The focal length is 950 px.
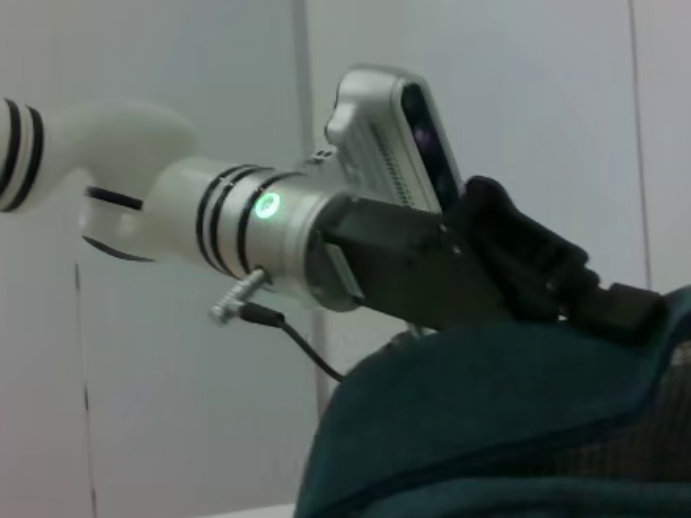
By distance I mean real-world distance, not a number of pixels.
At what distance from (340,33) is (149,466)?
71.3cm

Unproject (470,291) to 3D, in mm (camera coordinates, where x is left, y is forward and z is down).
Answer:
(-52, 395, 13)

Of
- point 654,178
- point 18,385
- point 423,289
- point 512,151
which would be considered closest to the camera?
point 423,289

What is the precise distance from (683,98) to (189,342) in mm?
937

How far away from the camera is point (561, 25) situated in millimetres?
837

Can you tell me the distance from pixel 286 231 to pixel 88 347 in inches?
40.64

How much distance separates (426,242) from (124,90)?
1124mm

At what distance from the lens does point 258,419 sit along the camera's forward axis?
4.915 ft

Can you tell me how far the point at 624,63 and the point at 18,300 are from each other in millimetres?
978

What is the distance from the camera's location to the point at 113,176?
560 mm

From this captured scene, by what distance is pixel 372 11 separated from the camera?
1212mm

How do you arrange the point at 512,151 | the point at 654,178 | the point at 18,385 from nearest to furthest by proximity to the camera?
1. the point at 654,178
2. the point at 512,151
3. the point at 18,385

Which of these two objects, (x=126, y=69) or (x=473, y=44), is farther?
(x=126, y=69)

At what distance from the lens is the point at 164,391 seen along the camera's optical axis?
1.461 metres

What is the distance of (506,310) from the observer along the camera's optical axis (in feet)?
1.257

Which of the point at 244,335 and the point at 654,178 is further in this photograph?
the point at 244,335

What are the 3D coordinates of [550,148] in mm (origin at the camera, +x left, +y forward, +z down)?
(-185, 866, -100)

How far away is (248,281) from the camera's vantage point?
0.494 m

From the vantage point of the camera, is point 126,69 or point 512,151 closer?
point 512,151

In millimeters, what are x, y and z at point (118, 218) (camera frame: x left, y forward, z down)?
(136, 568, -24)

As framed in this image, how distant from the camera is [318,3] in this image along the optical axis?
1.413 m

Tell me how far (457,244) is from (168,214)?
20.9 centimetres

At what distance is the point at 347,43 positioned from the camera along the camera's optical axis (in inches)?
51.09
